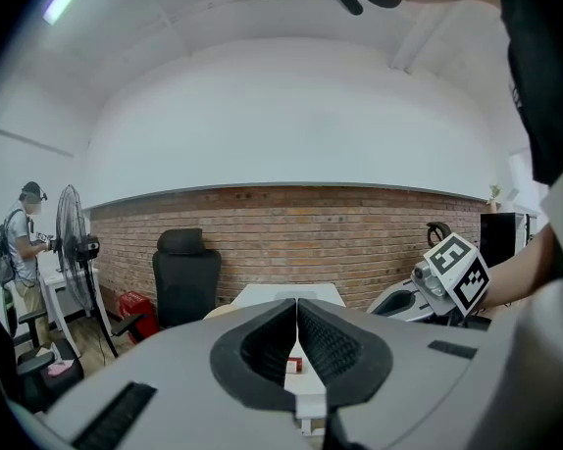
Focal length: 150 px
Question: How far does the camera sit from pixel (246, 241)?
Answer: Pixel (246, 241) sits about 102.6cm away.

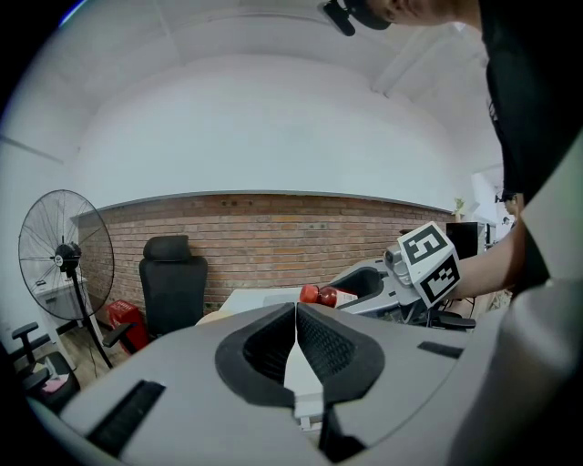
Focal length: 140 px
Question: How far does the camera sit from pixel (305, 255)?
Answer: Pixel (305, 255) sits about 100.9cm away.

